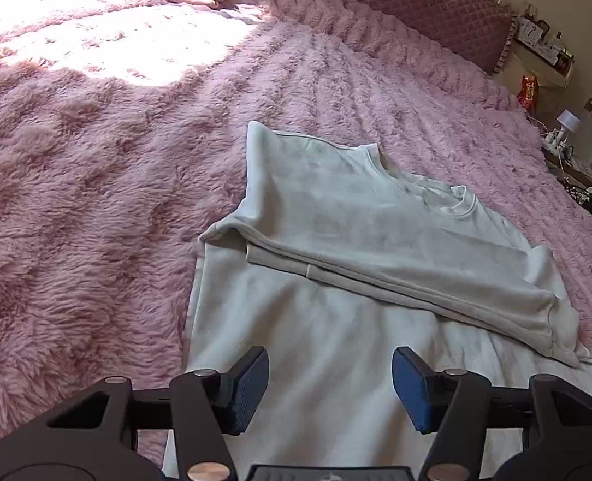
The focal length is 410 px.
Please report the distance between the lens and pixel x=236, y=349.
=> 248 mm.
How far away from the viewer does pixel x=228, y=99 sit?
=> 553 mm.
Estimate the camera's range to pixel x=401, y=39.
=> 1507 mm.
